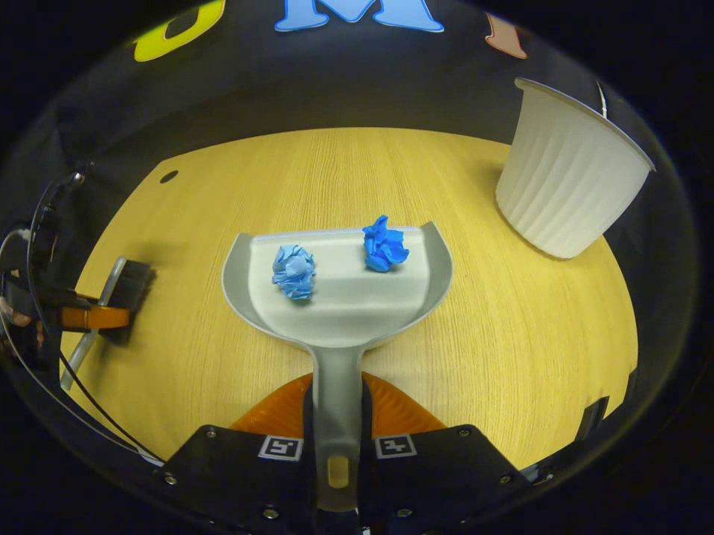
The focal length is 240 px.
**What distance separates the spot at (198, 201) from the camera in mm? A rough figure will do.**
283 mm

**Tell me how far it is between the spot at (465, 432) and the spot at (412, 152). (in mm) A rough figure will do.**
405 mm

**How much farther into the scene does the spot at (412, 152) lie than the spot at (465, 432) in mm? A rough figure will do.**
281 mm

**Checking: how far is the spot at (232, 129) from my camera right now in mm? A rough figure will do.**
364 mm

**The spot at (197, 264) — depth in mm? A rough figure will do.**
221 mm

